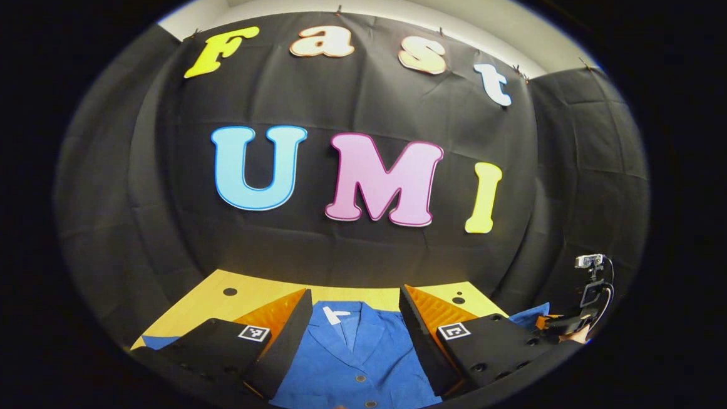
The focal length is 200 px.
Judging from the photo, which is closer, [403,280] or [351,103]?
[351,103]

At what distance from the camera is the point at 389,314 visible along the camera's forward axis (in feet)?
1.878

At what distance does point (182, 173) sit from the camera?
52.4 cm

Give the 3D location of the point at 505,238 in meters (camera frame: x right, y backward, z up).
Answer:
(0.668, -0.758, -0.177)

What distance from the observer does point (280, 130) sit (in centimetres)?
55.3

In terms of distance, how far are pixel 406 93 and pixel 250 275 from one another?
0.985m

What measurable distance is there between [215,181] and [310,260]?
0.478m

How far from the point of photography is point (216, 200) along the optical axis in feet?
1.900

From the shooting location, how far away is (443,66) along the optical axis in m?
0.600

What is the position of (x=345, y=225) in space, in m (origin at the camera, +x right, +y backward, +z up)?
(-0.058, -0.663, -0.081)

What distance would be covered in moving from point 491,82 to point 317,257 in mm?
1149

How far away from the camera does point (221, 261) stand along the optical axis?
645 mm

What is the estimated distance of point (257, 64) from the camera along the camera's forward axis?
0.479 metres

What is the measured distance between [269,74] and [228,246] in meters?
0.745

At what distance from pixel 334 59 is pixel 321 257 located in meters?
0.815

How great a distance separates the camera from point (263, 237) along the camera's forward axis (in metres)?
0.638

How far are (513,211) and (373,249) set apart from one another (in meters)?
0.679

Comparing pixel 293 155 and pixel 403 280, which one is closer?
pixel 293 155

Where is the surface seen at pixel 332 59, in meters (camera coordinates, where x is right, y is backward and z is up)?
(-0.098, -0.528, 0.588)

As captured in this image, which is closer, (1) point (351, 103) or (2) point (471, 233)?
(1) point (351, 103)

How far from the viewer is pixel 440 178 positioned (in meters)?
0.656
